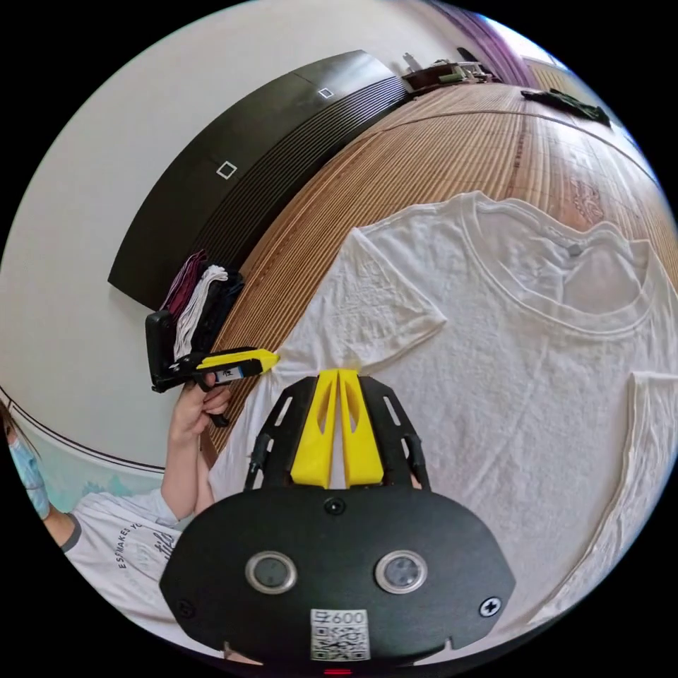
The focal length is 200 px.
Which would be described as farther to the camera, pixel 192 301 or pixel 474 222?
pixel 192 301

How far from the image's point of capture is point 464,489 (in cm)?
13.7

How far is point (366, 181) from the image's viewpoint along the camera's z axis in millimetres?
413

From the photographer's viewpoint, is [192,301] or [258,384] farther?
[192,301]

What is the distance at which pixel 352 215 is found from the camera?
39.6cm

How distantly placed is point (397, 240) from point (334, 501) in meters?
0.334

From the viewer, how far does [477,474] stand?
0.442 feet

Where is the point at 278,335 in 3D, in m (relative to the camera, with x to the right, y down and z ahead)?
(-0.134, -0.026, 0.419)

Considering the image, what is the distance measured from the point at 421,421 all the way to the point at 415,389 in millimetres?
35

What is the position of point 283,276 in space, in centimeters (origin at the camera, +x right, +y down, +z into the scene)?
(-15.0, -18.7, 49.5)

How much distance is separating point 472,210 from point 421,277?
0.135 meters

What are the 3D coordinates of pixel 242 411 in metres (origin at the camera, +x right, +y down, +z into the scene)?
(-0.217, 0.143, 0.398)

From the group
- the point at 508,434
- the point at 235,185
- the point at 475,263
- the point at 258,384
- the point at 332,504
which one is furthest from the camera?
the point at 235,185

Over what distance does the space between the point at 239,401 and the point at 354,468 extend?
0.455m

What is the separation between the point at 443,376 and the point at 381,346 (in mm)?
85

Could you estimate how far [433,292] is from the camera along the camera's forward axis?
0.222 metres

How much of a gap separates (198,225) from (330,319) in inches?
47.68

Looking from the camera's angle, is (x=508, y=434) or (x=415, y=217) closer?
(x=508, y=434)

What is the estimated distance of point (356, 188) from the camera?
0.435 m

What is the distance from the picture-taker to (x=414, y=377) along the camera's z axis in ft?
0.682

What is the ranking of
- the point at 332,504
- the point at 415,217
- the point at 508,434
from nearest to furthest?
1. the point at 332,504
2. the point at 508,434
3. the point at 415,217

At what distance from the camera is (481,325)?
0.576ft

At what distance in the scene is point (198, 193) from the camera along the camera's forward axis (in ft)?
2.531
